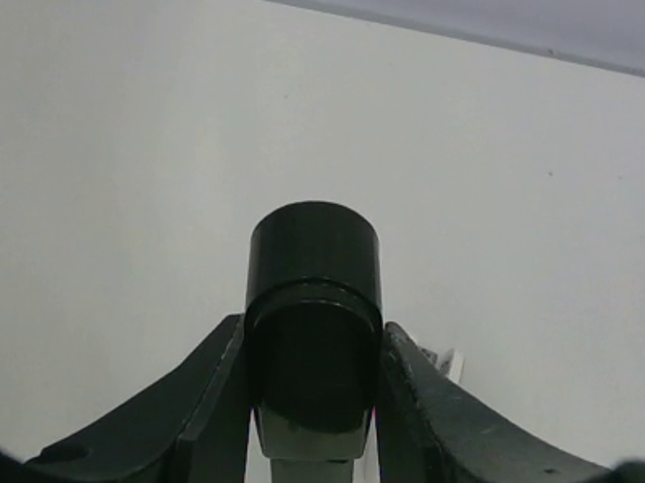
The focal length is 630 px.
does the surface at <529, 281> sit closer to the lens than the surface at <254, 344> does no
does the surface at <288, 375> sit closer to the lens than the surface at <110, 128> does yes
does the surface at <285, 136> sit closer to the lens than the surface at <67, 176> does no
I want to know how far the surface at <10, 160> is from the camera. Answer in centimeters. Maybe 44.5 centimetres.
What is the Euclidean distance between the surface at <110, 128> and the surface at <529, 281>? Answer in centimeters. Best guess: 35.1 centimetres.
